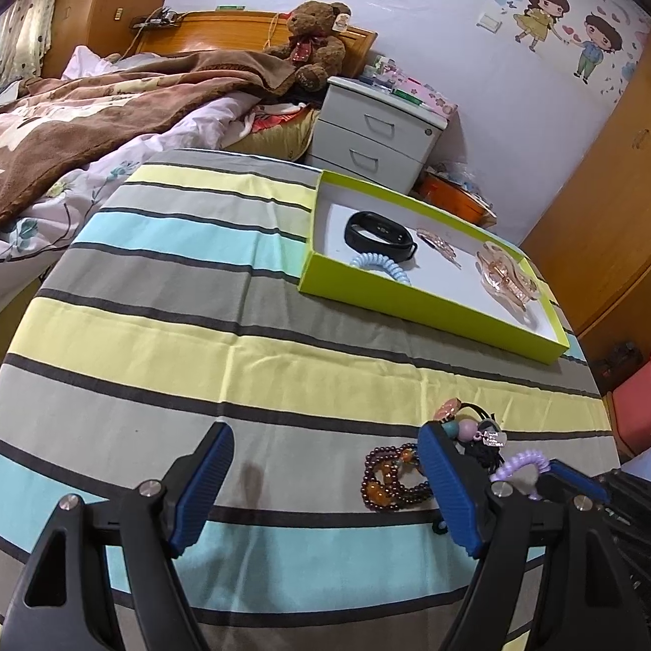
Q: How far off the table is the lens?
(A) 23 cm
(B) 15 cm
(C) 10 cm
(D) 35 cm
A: B
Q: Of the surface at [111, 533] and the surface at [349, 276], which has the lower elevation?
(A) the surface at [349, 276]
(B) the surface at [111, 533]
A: A
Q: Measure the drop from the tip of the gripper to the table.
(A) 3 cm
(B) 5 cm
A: A
